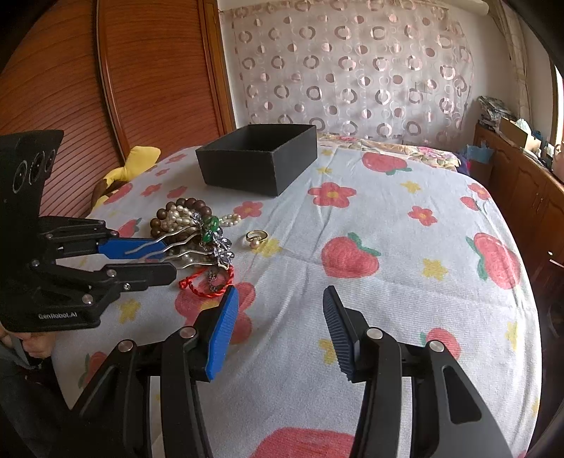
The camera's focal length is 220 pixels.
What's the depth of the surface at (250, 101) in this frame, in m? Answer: ~1.948 metres
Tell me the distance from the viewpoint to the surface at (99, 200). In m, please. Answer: ~0.515 metres
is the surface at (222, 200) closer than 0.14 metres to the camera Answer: no
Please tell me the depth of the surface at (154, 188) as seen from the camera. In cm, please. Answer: ~33.4 centimetres
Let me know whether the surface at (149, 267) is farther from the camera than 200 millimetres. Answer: no
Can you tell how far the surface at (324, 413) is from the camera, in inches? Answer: ~3.5 inches
